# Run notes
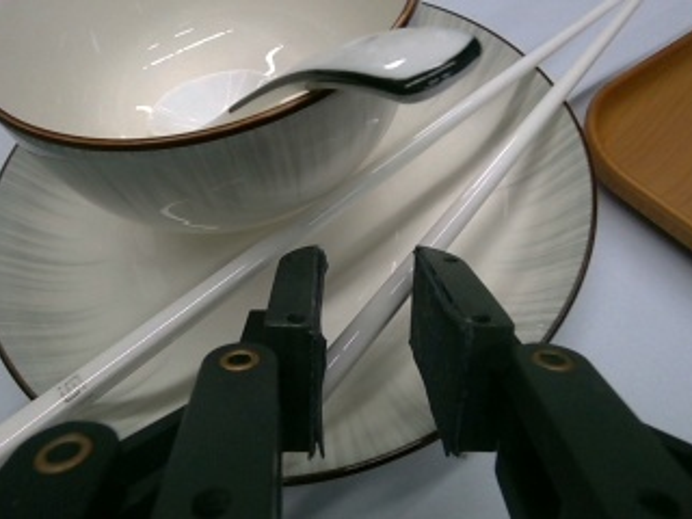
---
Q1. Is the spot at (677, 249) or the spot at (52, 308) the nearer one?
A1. The spot at (52, 308).

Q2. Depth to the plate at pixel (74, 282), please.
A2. ~14.1 cm.

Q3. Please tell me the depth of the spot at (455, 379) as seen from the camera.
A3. ~7.5 cm.

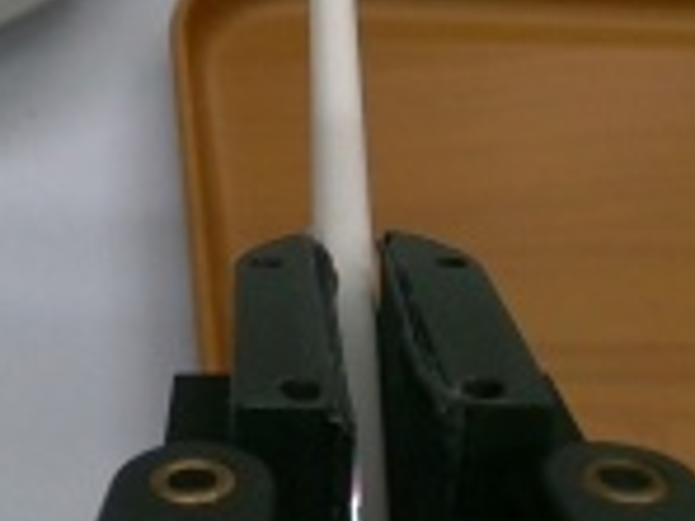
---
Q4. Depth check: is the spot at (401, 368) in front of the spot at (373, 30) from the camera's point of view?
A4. Yes.

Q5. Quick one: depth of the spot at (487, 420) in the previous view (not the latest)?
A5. ~7.5 cm.

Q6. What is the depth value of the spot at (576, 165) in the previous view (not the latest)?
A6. ~13.4 cm.

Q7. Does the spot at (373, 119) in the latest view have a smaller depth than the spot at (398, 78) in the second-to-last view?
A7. No.

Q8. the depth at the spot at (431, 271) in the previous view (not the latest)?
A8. ~9.0 cm.

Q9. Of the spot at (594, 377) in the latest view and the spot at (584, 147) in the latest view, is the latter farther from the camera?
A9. Yes.

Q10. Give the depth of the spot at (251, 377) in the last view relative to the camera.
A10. ~8.2 cm.

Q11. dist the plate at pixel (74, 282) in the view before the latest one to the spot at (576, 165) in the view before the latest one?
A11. ~15.2 cm.

